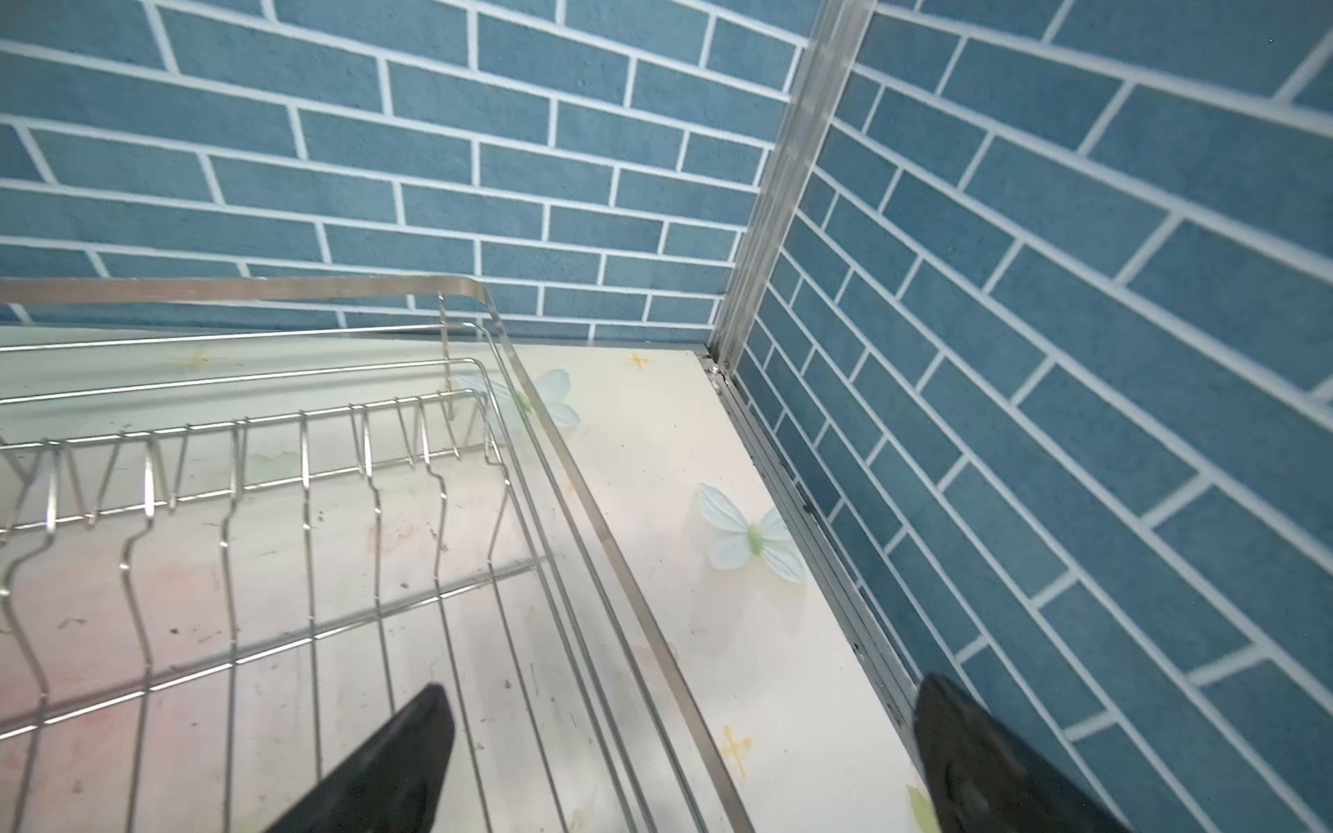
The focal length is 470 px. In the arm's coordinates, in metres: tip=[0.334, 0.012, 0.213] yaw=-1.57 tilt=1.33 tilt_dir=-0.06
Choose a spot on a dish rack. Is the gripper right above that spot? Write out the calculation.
Dish rack: at (303, 505)
Going straight down, the gripper lands: below the picture
Offset right in the picture ≈ -0.209 m
Offset up in the picture ≈ 0.174 m
Picture right, in the arm's axes = (cos(yaw), sin(yaw)) = (cos(-1.57), sin(-1.57)) = (0.001, -1.000)
Picture up, in the arm's axes = (-sin(yaw), cos(yaw)) = (1.000, 0.001)
Move = offset right × picture right + offset up × picture up = -0.209 × (0.001, -1.000) + 0.174 × (1.000, 0.001) = (0.174, 0.209) m
Target = tip + move = (0.334, 0.012) + (0.174, 0.209) = (0.508, 0.221) m
Distance to move = √(0.174² + 0.209²) = 0.272 m
Lined up (within 0.02 m)? 0.272 ≥ 0.02, so no
